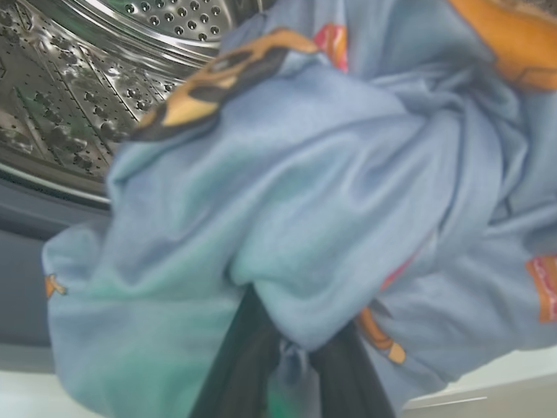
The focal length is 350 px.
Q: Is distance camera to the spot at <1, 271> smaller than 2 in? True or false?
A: false
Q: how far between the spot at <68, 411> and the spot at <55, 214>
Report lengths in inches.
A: 4.5 in
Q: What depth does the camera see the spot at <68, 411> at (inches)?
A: 7.7 in
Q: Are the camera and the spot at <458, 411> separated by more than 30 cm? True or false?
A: true
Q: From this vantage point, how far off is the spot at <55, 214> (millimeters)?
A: 171 mm
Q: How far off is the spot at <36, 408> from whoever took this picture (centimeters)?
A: 18.6 cm
